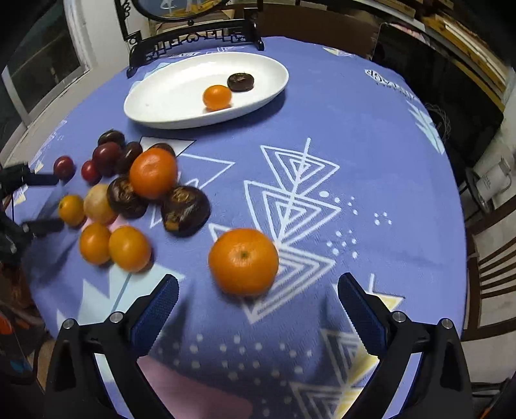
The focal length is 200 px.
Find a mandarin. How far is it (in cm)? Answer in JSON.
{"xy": [243, 261], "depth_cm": 11.3}
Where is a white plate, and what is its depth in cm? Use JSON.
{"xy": [167, 106], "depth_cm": 24.1}
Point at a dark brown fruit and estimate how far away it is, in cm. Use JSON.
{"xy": [240, 82], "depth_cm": 23.5}
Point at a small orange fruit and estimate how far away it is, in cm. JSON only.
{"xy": [217, 97], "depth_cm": 20.2}
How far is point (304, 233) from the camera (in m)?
0.160
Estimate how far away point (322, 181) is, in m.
0.184
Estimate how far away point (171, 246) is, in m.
0.154
